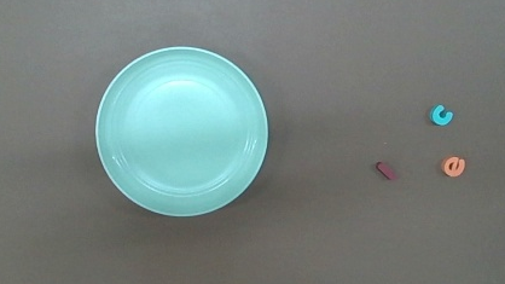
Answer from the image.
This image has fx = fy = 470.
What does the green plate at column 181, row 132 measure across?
Approximately 7.9 inches.
